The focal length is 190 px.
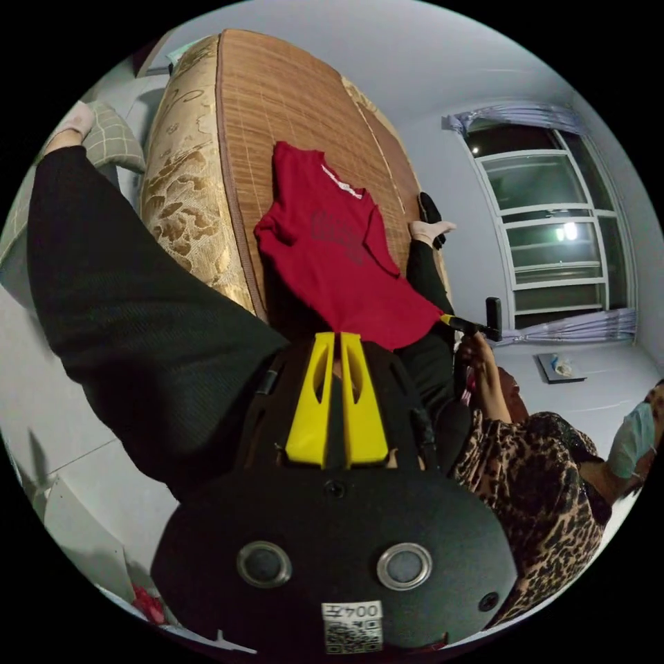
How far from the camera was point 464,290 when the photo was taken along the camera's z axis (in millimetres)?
2038

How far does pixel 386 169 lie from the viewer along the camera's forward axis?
2.257ft

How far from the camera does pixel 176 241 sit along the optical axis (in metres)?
0.182

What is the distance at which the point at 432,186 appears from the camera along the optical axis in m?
1.748

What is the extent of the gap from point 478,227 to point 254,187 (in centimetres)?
250.8

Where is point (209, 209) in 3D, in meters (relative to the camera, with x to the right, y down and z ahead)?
(-0.166, -0.170, 0.195)

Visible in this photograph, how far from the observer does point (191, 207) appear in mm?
181

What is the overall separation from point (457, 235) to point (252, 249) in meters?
2.488

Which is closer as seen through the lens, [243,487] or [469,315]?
[243,487]

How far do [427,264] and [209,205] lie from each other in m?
0.743

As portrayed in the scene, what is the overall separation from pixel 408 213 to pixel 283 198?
842mm

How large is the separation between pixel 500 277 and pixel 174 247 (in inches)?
106.57

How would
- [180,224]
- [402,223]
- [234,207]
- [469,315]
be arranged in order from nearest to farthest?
1. [180,224]
2. [234,207]
3. [402,223]
4. [469,315]

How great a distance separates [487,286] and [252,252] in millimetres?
2571

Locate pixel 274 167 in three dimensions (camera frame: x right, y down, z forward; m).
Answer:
(-0.109, -0.307, 0.262)

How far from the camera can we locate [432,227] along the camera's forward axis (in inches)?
30.81

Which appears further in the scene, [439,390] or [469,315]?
[469,315]

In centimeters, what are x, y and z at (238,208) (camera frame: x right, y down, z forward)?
(-13.4, -18.0, 21.8)

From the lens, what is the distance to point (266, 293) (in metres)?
0.257

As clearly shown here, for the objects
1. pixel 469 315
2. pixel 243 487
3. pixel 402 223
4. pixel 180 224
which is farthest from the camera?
pixel 469 315

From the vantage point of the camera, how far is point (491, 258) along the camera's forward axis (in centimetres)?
171.6

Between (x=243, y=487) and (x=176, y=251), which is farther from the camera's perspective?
(x=176, y=251)

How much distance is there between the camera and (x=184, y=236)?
0.604 ft
